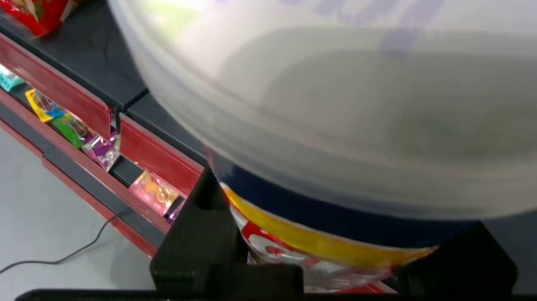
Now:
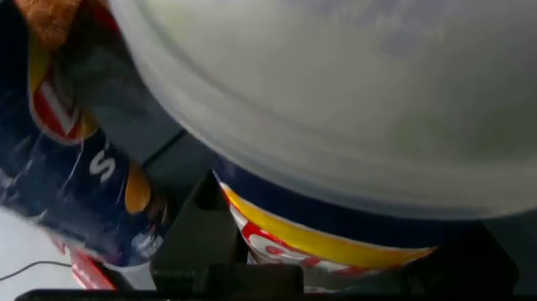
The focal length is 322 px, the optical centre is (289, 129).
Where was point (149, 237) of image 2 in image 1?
hidden
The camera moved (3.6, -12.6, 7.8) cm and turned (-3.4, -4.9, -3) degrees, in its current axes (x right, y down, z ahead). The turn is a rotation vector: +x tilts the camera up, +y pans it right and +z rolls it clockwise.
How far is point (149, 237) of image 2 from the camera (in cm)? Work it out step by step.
Match in image 1: hidden, so can't triangulate
Depth by eye ≈ 21.7 cm
